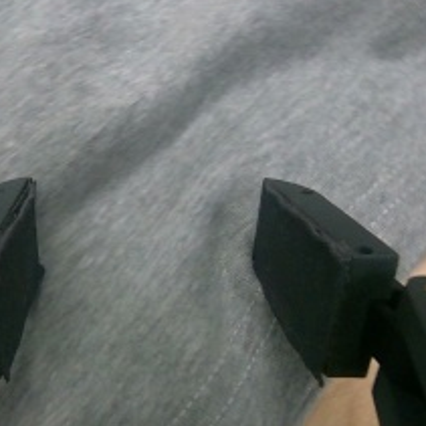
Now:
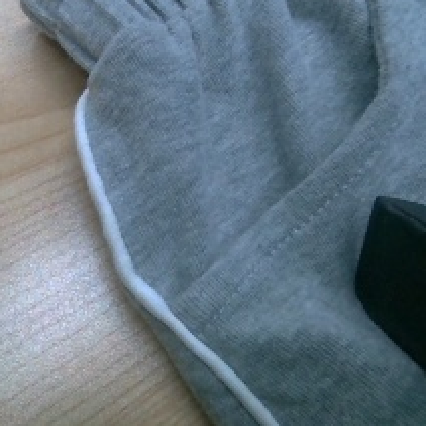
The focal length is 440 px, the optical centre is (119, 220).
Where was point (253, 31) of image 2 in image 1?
out of view
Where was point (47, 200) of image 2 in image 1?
out of view
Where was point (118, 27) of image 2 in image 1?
out of view
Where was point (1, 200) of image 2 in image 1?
out of view
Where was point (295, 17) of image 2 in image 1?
out of view
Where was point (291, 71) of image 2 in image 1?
out of view
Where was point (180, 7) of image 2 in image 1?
out of view
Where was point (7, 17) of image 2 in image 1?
out of view
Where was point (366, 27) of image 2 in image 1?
out of view
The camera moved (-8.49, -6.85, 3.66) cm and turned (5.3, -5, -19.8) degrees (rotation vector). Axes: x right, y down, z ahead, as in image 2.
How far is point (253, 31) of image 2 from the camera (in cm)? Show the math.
In image 1: out of view, so can't triangulate
Depth ≈ 11.1 cm
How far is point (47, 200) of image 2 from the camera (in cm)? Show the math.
In image 1: out of view, so can't triangulate
Depth ≈ 10.7 cm
